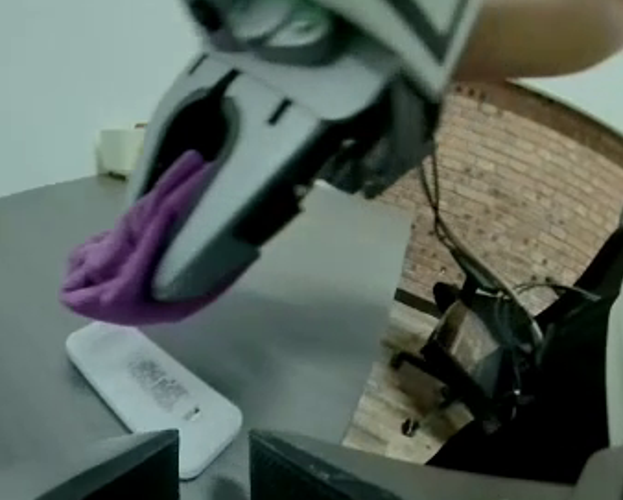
Query: Please report the distance between the lens and the cloth at pixel column 137, row 253.
Result: 10 centimeters
Query: Which has more distance from the camera: pixel column 448, row 434 or pixel column 207, row 440?
Result: pixel column 448, row 434
Query: If you measured straight from pixel column 179, row 218 to pixel column 111, row 89 with a ruler, what would you get?
Result: 81 centimeters
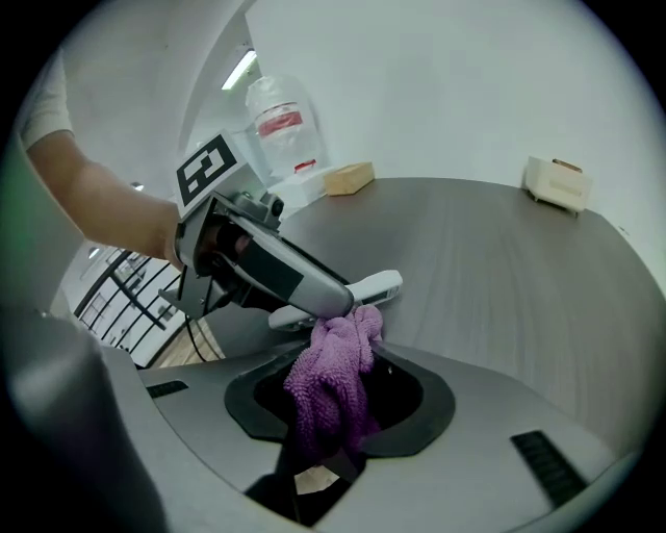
Query: Please report the distance between the lens and pixel column 392, row 168.
Result: 60 centimeters
Query: Which has more distance from the camera: pixel column 298, row 274 or pixel column 461, row 326?
Result: pixel column 461, row 326
Query: If you measured straight from pixel column 298, row 274 to pixel column 461, row 326 with a ruler, what would you get?
Result: 16 centimeters
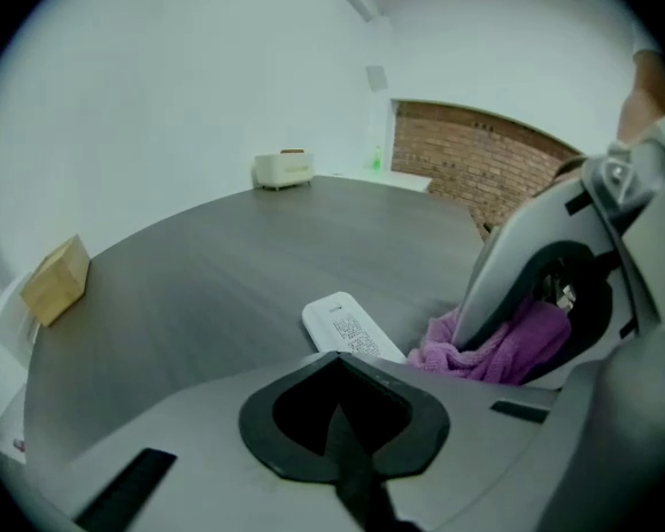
Query: Please report the distance between the lens and the remote at pixel column 349, row 328.
Result: 14 centimeters
Query: Which has more distance from the camera: pixel column 267, row 310 or the white appliance at pixel column 283, row 167?
Result: the white appliance at pixel column 283, row 167
Query: If you measured straight from the white appliance at pixel column 283, row 167 to the remote at pixel column 349, row 328 with a ruler, what would you get?
Result: 61 centimeters
